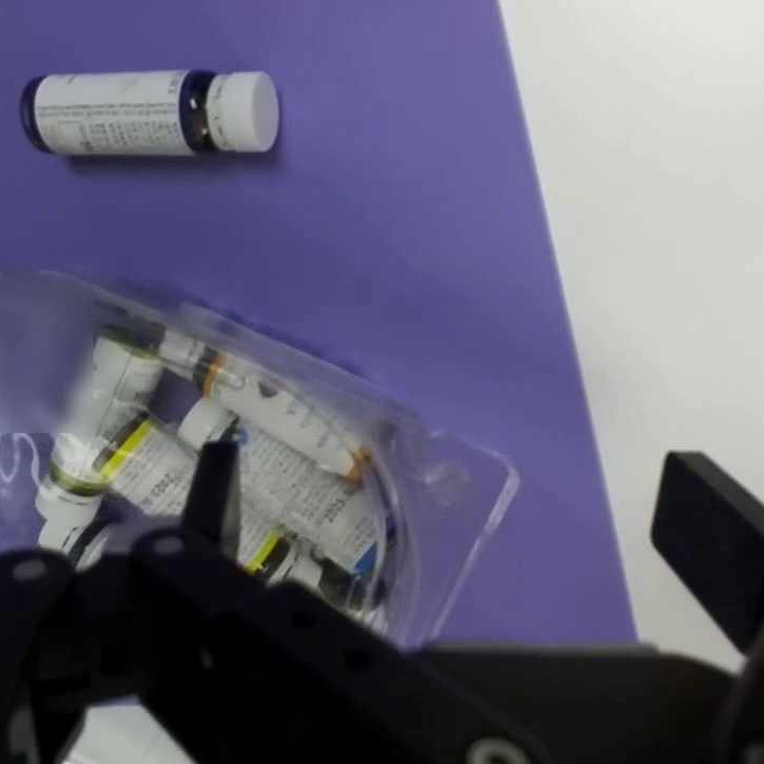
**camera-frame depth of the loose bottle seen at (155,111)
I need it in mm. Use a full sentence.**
The distance from the camera to the loose bottle seen at (155,111) is 225 mm.

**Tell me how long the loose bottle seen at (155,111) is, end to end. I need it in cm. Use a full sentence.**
The length of the loose bottle seen at (155,111) is about 8.1 cm.

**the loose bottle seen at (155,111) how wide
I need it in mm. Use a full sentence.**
Width-wise, the loose bottle seen at (155,111) comes in at 24 mm.

